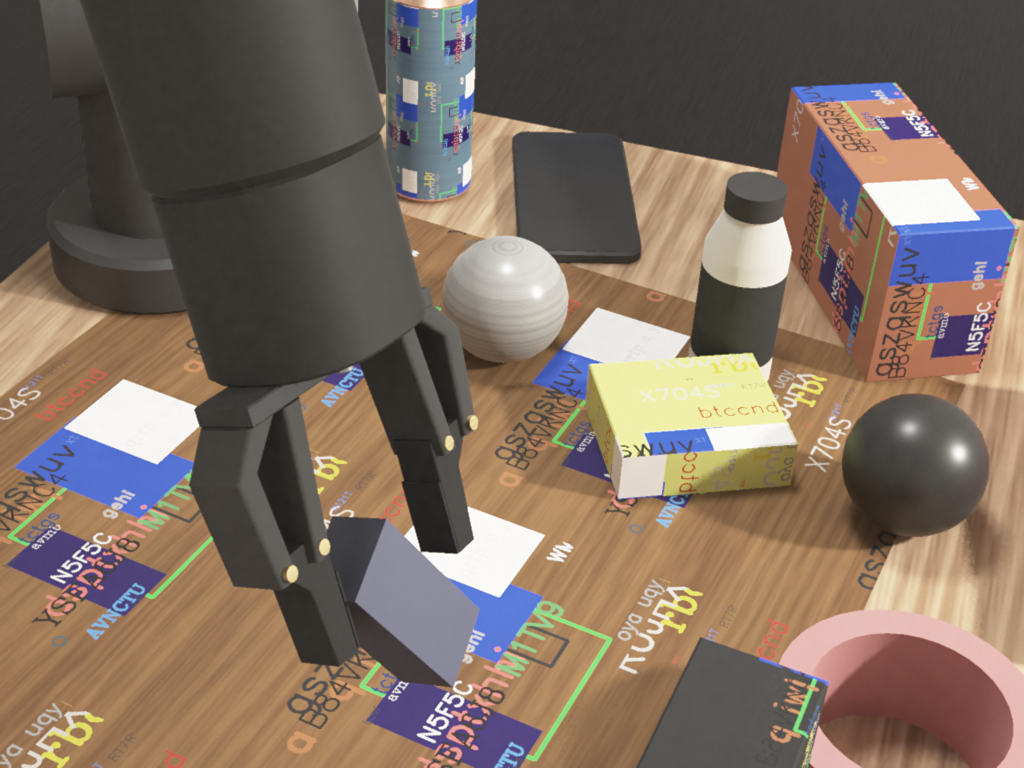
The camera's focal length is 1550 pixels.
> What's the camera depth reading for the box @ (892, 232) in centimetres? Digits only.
78.3
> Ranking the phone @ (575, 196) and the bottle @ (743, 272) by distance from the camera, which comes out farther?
phone
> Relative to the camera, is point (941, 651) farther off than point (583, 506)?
no
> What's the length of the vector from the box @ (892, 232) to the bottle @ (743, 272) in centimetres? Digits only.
8.0
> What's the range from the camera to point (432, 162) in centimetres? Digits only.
93.9
